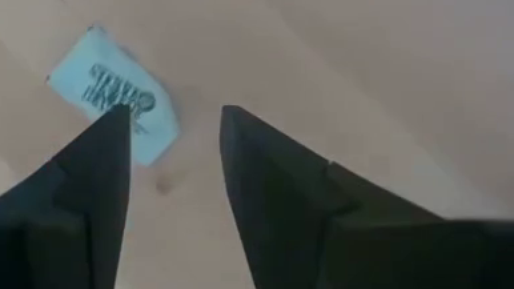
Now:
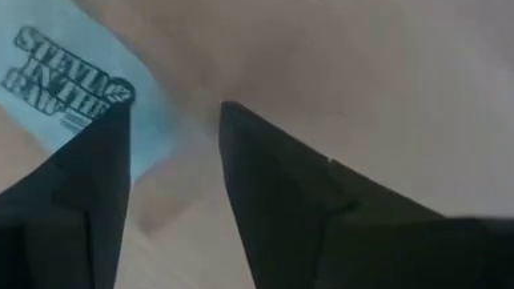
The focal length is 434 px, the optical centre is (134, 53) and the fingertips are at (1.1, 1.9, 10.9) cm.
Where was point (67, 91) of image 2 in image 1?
[118, 100]
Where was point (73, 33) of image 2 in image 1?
[122, 68]
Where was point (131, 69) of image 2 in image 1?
[153, 88]
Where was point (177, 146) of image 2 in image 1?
[183, 134]
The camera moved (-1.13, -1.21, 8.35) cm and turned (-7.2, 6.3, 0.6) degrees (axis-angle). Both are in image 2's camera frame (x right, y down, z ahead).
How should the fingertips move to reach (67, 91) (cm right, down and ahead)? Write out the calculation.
In image 1: (118, 100)
Lens distortion: small
Corrected for the turn = (118, 100) rotated by (7.2, -6.3, -0.6) degrees = (70, 46)
Shift in y = 46 - 91 = -45 px
Pixels from centre = 46 - 53 = -7 px
Depth = (focal length * move down - pixels from centre * move ahead) / shift = (434 * (-1.21) - (-7) * 8.35) / (-45) = (-525.14 - (-58.45)) / (-45) = -466.69 / (-45) = 10.4 cm
Right of the camera = (x - centre x) * depth / focal length = (67 - 134) * 10.4 / 434 = -1.6 cm
Down from the camera = (y - centre y) * depth / focal length = (91 - 53) * 10.4 / 434 = 0.9 cm
Offset = (right, down, depth) - fingertips = (-1.6, 0.9, 10.4) - (1.1, 1.9, 10.9) = (-2.7, -1.0, -0.5) cm
Between the fingers? maybe
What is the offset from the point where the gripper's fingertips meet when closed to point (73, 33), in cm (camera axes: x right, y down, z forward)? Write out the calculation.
In image 1: (122, 68)
Lens distortion: small
Corrected for the turn = (122, 68) rotated by (7.2, -6.3, -0.6) degrees = (74, 14)
Shift in y = 14 - 33 = -19 px
Pixels from centre = 14 - 53 = -39 px
Depth = (focal length * move down - pixels from centre * move ahead) / shift = (434 * (-1.21) - (-39) * 8.35) / (-19) = (-525.14 - (-325.65)) / (-19) = -199.49 / (-19) = 10.5 cm
Right of the camera = (x - centre x) * depth / focal length = (73 - 134) * 10.5 / 434 = -1.5 cm
Down from the camera = (y - centre y) * depth / focal length = (33 - 53) * 10.5 / 434 = -0.5 cm
Offset = (right, down, depth) - fingertips = (-1.5, -0.5, 10.5) - (1.1, 1.9, 10.9) = (-2.6, -2.4, -0.4) cm
Between the fingers? no
